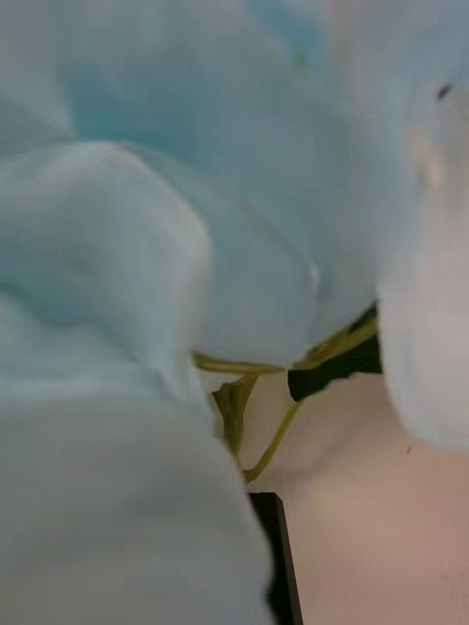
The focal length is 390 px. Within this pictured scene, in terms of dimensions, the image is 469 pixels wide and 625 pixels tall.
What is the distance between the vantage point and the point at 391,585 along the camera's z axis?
103 mm

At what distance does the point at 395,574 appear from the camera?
4.10 inches

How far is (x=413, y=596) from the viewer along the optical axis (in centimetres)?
10.2

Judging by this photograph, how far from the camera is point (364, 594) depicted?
10.3cm
